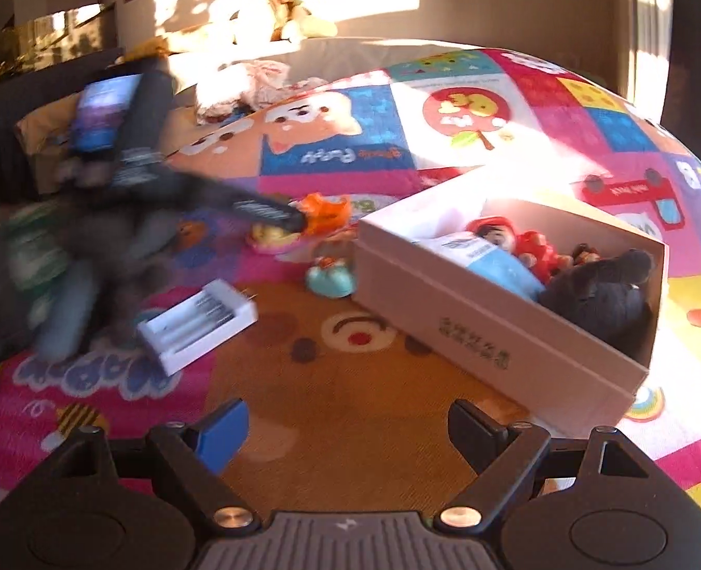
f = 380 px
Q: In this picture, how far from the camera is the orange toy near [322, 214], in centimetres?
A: about 36.8 centimetres
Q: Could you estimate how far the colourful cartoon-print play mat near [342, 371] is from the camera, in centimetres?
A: about 23.3 centimetres
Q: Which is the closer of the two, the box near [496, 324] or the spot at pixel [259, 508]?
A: the spot at pixel [259, 508]
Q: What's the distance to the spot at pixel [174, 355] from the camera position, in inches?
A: about 8.7 inches
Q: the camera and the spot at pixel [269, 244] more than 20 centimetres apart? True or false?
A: true
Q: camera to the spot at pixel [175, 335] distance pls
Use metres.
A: about 0.238 metres
